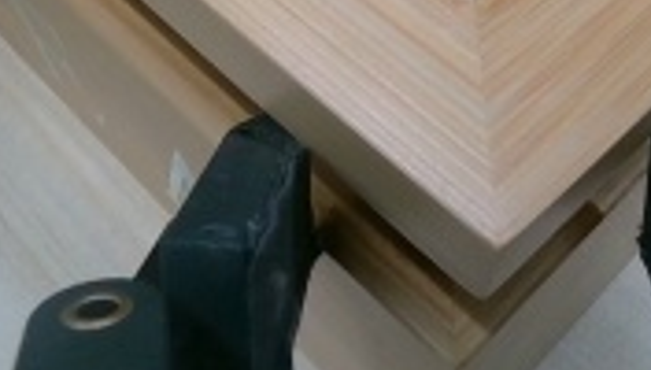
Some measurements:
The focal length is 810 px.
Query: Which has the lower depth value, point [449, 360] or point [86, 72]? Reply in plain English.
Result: Of point [449, 360] and point [86, 72], the one in front from the camera's view is point [449, 360].
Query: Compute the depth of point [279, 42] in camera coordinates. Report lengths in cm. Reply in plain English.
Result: By my estimate, point [279, 42] is 8.7 cm from the camera.
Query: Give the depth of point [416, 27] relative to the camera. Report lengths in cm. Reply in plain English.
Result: In camera coordinates, point [416, 27] has a depth of 8.7 cm.
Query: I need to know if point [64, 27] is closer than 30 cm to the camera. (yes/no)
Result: yes
